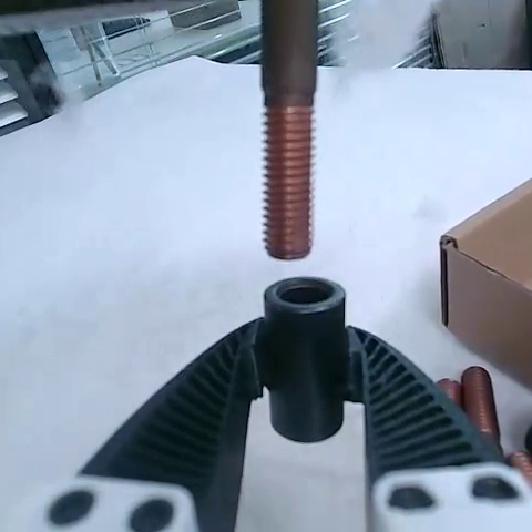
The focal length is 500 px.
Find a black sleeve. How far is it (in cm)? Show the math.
Position in the image: (303, 356)
Edges: (301, 277), (301, 441)
Apparent size = 441 − 277 = 164 px
Actual size ≈ 4.2 cm
Depth = focal length × actual size / apparent size = 500 × 4.2 / 164 = 12.8 cm
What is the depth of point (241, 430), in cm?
10.7
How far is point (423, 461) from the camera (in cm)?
8.6
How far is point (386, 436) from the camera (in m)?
0.09
